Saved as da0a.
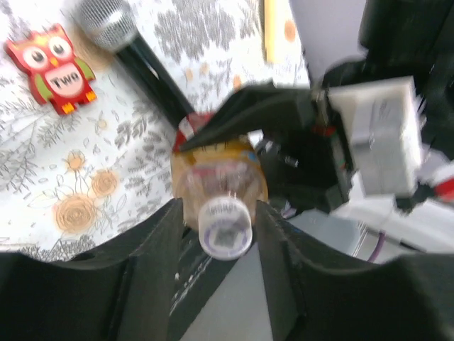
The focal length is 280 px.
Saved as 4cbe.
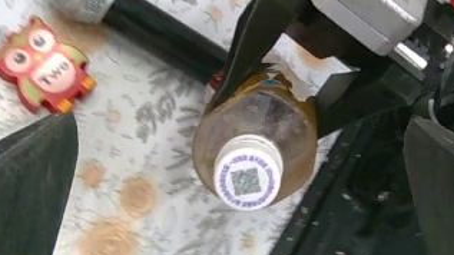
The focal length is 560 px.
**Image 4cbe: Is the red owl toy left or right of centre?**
Left

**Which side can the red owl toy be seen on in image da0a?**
Left

